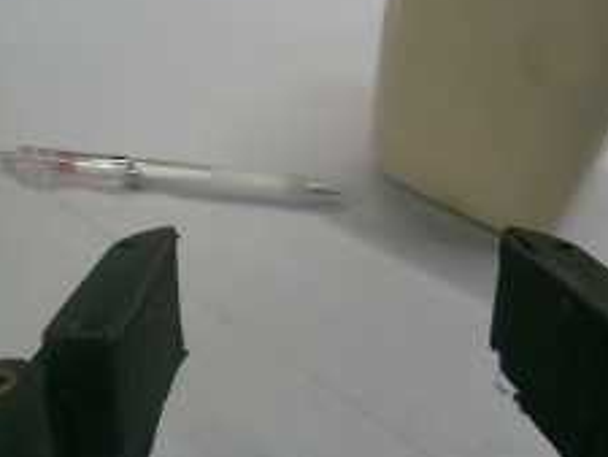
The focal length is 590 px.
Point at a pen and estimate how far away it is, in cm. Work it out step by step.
Pixel: (44, 166)
Endpoints: (3, 164), (337, 186)
Apparent size = √((337 - 3)² + (186 - 164)²) = 335 px
True size ≈ 14.7 cm
Depth = focal length · true size / apparent size = 590 · 14.7 / 335 = 25.9 cm
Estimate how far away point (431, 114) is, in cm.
20.1
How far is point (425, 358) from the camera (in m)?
0.191
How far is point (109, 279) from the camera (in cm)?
8.3
